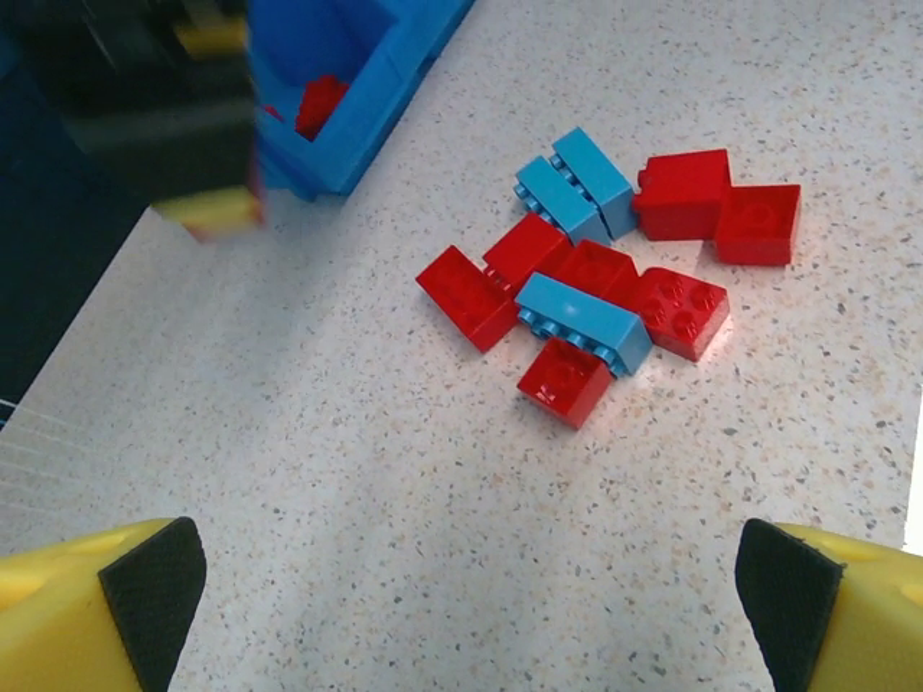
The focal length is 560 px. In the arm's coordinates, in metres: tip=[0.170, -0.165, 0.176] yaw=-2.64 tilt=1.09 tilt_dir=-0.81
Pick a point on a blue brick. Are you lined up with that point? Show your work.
Blue brick: at (558, 310)
Spot straight below the gripper: (658, 631)
Error right in the picture ~ -0.018 m
Error up in the picture ~ 0.139 m
Picture right, in the arm's axes = (cos(yaw), sin(yaw)) = (cos(-2.64), sin(-2.64)) = (-0.877, -0.481)
Picture up, in the arm's axes = (-sin(yaw), cos(yaw)) = (0.481, -0.877)
Move = error right * picture right + error up * picture up = -0.018 * (-0.877, -0.481) + 0.139 * (0.481, -0.877) = (0.083, -0.113) m
Target = tip + move = (0.170, -0.165) + (0.083, -0.113) = (0.253, -0.278) m
Length of the move = sqrt(0.083**2 + (-0.113)**2) = 0.140 m
Lined up (within 0.02 m)? 0.140 >= 0.02, so no
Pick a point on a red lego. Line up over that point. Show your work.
Red lego: at (684, 186)
Spot straight below the gripper: (658, 631)
Error right in the picture ~ 0.051 m
Error up in the picture ~ 0.191 m
Picture right, in the arm's axes = (cos(yaw), sin(yaw)) = (cos(-2.64), sin(-2.64)) = (-0.877, -0.481)
Picture up, in the arm's axes = (-sin(yaw), cos(yaw)) = (0.481, -0.877)
Move = error right * picture right + error up * picture up = 0.051 * (-0.877, -0.481) + 0.191 * (0.481, -0.877) = (0.047, -0.192) m
Target = tip + move = (0.170, -0.165) + (0.047, -0.192) = (0.217, -0.357) m
Length of the move = sqrt(0.047**2 + (-0.192)**2) = 0.198 m
Lined up to begin with (within 0.02 m)? 0.198 >= 0.02, so no
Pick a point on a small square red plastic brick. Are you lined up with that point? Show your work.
Small square red plastic brick: at (757, 227)
Spot straight below the gripper: (658, 631)
Error right in the picture ~ 0.077 m
Error up in the picture ~ 0.161 m
Picture right, in the arm's axes = (cos(yaw), sin(yaw)) = (cos(-2.64), sin(-2.64)) = (-0.877, -0.481)
Picture up, in the arm's axes = (-sin(yaw), cos(yaw)) = (0.481, -0.877)
Move = error right * picture right + error up * picture up = 0.077 * (-0.877, -0.481) + 0.161 * (0.481, -0.877) = (0.010, -0.178) m
Target = tip + move = (0.170, -0.165) + (0.010, -0.178) = (0.180, -0.343) m
Length of the move = sqrt(0.010**2 + (-0.178)**2) = 0.178 m
Lined up (within 0.02 m)? 0.178 >= 0.02, so no
